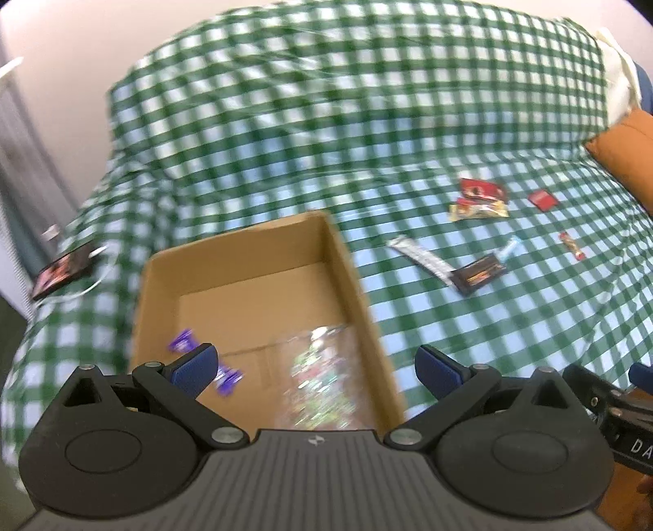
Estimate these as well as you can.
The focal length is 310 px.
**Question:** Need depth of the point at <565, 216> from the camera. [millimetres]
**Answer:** Depth: 520 mm.

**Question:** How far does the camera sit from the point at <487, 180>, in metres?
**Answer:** 0.623 m from the camera.

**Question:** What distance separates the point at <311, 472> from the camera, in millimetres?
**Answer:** The point at <311, 472> sits about 48 mm away.

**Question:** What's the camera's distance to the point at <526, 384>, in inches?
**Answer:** 2.9 in, roughly.

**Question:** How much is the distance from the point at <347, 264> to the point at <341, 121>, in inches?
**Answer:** Close to 15.7 in.

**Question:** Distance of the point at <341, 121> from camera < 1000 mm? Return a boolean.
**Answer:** True

